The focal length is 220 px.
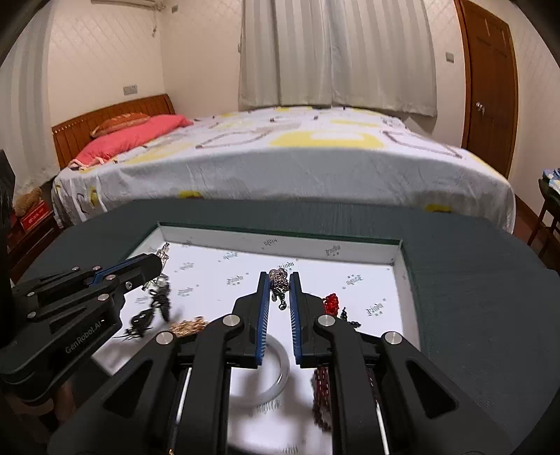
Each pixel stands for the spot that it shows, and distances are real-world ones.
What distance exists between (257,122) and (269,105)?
0.86 meters

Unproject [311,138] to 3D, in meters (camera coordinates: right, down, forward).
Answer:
(0.076, -0.208, 0.480)

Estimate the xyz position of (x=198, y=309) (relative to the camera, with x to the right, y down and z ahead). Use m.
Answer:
(-0.083, 0.085, 0.198)

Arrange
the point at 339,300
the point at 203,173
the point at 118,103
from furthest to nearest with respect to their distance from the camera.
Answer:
the point at 118,103
the point at 203,173
the point at 339,300

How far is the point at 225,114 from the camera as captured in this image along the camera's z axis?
173.3 cm

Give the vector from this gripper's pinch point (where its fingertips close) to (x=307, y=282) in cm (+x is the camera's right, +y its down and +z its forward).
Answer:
(2.8, 2.3, 9.0)

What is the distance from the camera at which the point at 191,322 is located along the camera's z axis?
0.18 m

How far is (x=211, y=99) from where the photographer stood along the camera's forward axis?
1711 millimetres

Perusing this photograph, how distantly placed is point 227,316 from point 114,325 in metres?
0.06

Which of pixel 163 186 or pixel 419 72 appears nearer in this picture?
pixel 163 186

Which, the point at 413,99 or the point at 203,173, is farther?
the point at 413,99

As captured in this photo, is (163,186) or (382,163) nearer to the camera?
(382,163)

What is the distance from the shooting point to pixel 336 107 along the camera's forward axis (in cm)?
148.7

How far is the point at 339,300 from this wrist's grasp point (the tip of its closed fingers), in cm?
9.4

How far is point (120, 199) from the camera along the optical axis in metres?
0.58

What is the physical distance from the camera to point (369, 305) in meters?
0.18

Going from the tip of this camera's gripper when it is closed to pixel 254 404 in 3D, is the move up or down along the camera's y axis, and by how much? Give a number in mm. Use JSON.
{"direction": "down", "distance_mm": 96}

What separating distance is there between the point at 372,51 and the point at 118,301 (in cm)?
186.7

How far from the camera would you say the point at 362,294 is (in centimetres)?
19.7

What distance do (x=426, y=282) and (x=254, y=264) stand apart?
0.679 feet

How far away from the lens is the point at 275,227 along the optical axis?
0.34 m

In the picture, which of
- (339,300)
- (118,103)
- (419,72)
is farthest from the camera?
(118,103)

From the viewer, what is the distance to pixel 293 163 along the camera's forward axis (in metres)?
0.42

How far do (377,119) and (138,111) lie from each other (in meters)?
1.91

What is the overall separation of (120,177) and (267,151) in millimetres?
525

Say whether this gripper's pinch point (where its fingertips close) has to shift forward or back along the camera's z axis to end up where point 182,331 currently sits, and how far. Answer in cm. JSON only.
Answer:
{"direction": "forward", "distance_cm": 3.5}

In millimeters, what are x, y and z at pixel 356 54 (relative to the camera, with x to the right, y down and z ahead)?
(581, -1293, 1158)
